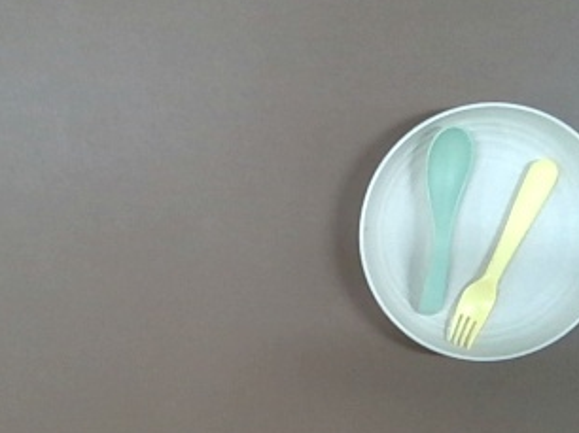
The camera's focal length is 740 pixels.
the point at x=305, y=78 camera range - 584 mm
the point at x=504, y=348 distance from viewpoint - 585 mm
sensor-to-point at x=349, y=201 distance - 591 mm
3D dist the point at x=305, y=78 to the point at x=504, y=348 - 265 mm
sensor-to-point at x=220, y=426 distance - 596 mm
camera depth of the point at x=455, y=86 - 589 mm
